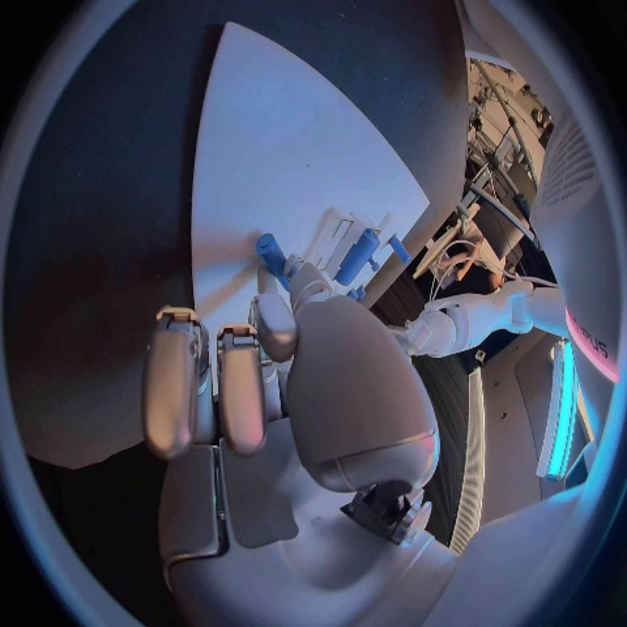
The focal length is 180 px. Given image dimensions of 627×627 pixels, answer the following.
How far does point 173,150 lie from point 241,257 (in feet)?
0.246

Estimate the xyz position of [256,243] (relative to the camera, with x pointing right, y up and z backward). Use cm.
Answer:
(-3.7, 4.0, -11.8)

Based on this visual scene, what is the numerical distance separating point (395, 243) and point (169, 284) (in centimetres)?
29.9

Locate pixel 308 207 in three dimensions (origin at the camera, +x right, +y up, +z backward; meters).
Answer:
(0.000, 0.065, -0.125)

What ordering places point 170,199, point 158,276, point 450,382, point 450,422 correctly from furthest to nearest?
point 450,382 → point 450,422 → point 158,276 → point 170,199

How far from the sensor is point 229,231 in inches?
3.88

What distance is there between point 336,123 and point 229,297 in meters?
0.133

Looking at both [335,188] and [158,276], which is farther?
[335,188]

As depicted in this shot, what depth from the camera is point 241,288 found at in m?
0.145

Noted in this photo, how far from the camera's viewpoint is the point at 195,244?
8.8 centimetres

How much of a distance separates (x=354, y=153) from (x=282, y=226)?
0.072 meters

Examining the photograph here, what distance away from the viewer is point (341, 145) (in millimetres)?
98

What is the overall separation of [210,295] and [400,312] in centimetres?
189.1

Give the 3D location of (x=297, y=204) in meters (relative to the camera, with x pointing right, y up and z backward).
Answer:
(-0.008, 0.062, -0.116)

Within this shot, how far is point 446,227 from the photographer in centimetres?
122.8

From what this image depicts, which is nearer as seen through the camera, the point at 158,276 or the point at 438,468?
the point at 158,276

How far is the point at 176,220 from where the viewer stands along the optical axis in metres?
0.074

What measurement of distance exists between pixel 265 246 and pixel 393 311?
176.2 cm

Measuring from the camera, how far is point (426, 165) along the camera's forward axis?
0.179 m

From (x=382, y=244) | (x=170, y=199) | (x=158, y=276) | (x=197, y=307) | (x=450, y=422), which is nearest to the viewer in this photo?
(x=170, y=199)

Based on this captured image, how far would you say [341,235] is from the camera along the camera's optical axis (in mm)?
159

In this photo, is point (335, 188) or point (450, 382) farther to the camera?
point (450, 382)

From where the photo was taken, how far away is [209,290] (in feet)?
0.401
